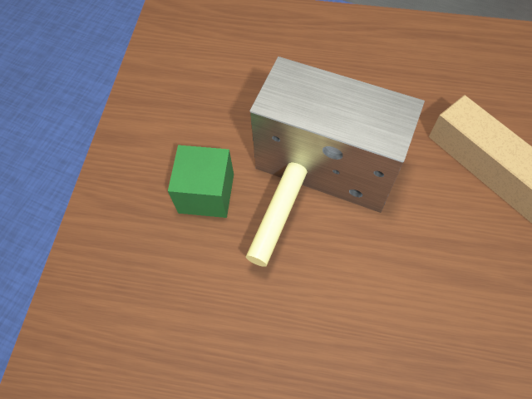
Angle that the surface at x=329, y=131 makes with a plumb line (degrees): 89
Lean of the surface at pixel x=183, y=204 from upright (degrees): 0
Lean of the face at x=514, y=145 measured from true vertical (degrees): 90
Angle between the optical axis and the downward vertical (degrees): 26
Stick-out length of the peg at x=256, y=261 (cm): 6
